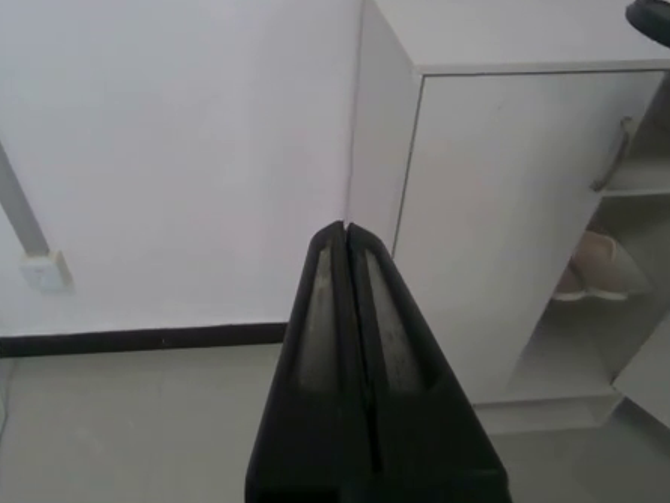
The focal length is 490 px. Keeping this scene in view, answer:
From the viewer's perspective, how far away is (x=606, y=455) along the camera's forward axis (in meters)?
1.111

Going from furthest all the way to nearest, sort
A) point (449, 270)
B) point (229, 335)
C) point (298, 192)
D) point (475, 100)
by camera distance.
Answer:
point (229, 335) > point (298, 192) > point (449, 270) > point (475, 100)

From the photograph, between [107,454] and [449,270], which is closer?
[449,270]

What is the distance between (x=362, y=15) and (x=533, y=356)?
2.559 ft

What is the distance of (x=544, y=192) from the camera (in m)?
0.628

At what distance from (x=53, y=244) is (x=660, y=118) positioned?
116.9cm

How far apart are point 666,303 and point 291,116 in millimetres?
748

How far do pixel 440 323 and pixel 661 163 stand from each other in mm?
447

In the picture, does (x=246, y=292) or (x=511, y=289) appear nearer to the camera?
(x=511, y=289)

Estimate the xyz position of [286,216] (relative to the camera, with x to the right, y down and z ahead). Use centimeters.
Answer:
(-9.8, -7.0, 98.4)

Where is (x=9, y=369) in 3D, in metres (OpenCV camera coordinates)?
(-0.781, 0.284, 1.130)

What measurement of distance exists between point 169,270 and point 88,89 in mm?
404

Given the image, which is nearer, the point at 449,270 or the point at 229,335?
the point at 449,270

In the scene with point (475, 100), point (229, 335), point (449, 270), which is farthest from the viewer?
point (229, 335)

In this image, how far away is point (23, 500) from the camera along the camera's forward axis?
91.1cm

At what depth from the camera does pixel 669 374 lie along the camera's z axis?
0.941m

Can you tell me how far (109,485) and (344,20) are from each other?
3.233 feet

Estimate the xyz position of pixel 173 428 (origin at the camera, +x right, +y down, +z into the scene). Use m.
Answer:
(-0.359, 0.393, 1.068)

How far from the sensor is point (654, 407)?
0.988 meters

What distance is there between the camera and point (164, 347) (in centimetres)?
118.6

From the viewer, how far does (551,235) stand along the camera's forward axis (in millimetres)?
689

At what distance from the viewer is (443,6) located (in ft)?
2.087

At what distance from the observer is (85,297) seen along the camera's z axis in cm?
106.3
